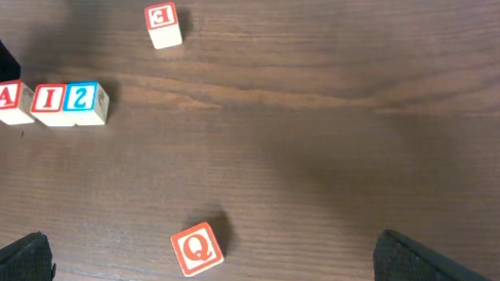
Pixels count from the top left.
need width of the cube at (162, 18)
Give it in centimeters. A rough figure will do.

3 cm.

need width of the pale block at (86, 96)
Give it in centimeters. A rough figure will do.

4 cm.

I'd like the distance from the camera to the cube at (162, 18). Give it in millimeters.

325 mm.

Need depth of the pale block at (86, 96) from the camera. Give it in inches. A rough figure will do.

12 in.

